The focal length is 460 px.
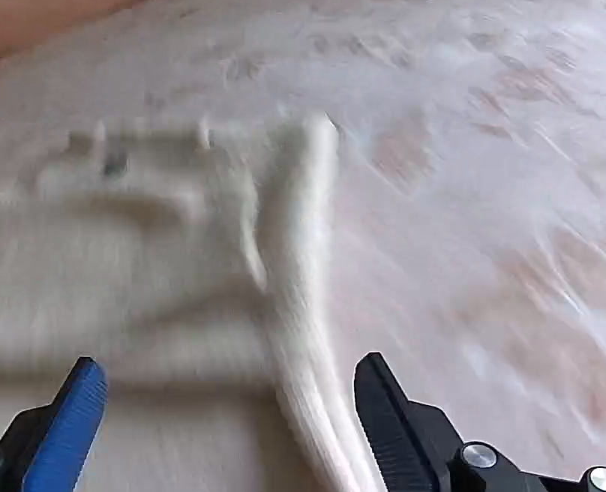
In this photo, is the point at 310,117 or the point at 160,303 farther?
the point at 310,117

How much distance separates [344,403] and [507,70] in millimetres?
368

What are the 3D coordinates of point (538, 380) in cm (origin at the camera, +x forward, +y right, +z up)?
(20.7, 12.1, -6.6)

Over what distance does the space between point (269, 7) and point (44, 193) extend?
0.404 meters

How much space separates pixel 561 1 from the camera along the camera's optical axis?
0.552m

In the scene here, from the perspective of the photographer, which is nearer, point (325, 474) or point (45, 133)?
point (325, 474)

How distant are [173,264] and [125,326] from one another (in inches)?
1.96

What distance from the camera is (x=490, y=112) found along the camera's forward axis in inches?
14.25

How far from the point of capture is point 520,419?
19.6 centimetres

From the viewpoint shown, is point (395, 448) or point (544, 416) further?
point (544, 416)

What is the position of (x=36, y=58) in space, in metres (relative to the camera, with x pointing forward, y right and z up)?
(0.590, -0.401, 0.297)

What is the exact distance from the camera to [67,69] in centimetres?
52.4

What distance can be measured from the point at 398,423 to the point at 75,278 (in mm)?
252

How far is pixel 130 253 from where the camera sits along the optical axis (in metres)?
0.287

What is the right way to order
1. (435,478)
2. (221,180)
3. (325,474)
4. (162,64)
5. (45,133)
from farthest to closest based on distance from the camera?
1. (162,64)
2. (45,133)
3. (221,180)
4. (325,474)
5. (435,478)

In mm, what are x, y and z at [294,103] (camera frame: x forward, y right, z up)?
(389, -5, 122)

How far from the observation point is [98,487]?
18.6 cm

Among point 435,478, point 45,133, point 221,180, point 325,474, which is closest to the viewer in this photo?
point 435,478

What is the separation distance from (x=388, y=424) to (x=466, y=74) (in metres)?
0.399

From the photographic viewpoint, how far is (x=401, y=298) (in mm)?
248

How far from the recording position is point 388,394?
9.5 centimetres

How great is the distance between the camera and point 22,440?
71 millimetres

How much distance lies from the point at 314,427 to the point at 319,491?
31mm
